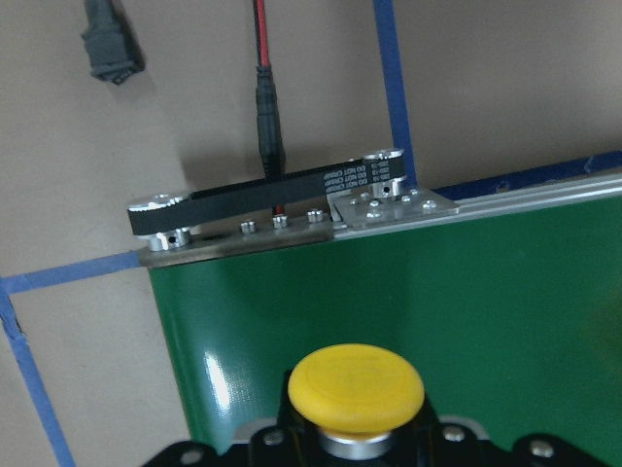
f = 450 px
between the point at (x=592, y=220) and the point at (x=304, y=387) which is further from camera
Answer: the point at (x=592, y=220)
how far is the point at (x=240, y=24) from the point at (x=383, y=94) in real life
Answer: 7.2 cm
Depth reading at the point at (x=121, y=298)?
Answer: 23.2 cm
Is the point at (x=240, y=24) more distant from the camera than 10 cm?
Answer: yes
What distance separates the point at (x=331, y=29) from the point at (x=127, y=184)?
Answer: 11.9 cm
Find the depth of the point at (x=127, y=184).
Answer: 21.5 cm
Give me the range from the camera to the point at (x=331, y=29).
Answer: 20.3 cm
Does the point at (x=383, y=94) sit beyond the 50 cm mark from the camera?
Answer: no
